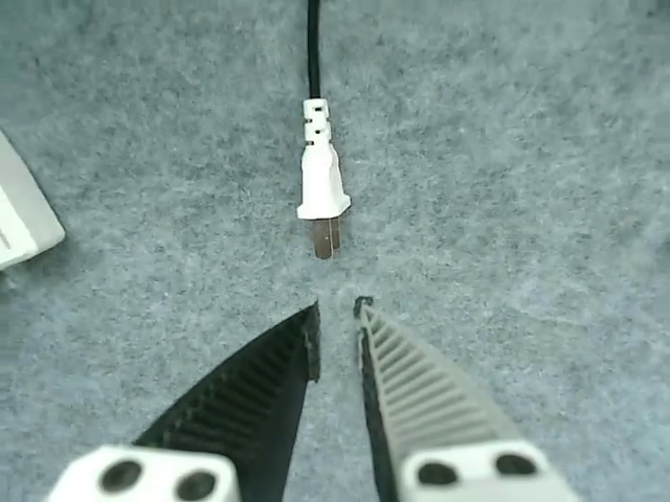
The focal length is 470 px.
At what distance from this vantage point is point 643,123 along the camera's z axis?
15.7 cm

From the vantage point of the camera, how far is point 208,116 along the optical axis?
0.541ft

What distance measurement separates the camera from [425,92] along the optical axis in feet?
0.518

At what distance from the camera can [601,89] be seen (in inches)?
6.07

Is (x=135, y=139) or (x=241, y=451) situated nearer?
(x=241, y=451)

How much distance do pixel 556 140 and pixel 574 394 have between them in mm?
111

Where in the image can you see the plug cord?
(312, 47)

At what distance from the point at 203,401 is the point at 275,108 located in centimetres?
10.5

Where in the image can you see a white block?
(21, 224)

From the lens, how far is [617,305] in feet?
0.607

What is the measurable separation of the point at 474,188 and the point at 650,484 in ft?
0.569

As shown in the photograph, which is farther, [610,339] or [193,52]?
[610,339]

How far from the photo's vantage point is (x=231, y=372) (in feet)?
0.340

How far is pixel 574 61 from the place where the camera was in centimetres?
15.1

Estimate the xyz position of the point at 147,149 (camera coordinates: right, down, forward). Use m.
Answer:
(-0.067, -0.037, 0.171)

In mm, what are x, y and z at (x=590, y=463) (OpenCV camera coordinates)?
(118, 98, 218)

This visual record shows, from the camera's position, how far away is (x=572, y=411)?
0.207m

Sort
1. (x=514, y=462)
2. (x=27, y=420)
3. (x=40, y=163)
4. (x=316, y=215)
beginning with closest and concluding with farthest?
(x=514, y=462) < (x=316, y=215) < (x=40, y=163) < (x=27, y=420)

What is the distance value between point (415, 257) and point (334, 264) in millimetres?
31
